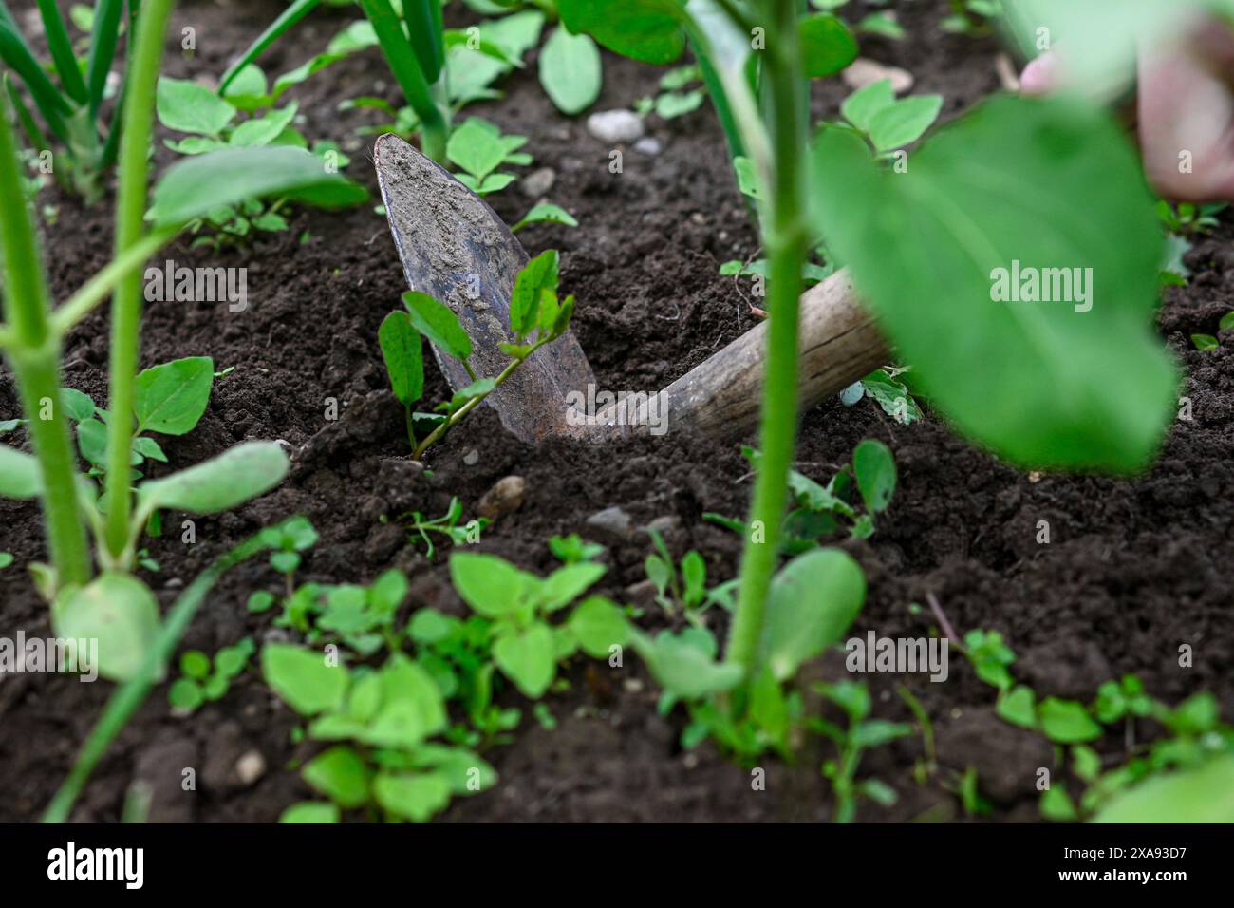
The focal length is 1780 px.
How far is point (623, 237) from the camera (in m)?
0.905
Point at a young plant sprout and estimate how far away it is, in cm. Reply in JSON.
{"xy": [457, 344], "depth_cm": 69.3}
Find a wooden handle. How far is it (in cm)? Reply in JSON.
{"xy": [743, 369], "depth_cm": 70.2}
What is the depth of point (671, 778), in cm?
55.9
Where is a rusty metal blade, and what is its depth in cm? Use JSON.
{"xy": [474, 287], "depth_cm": 75.8}
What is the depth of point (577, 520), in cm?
66.3
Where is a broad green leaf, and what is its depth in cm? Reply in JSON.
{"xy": [991, 235], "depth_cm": 49.5}
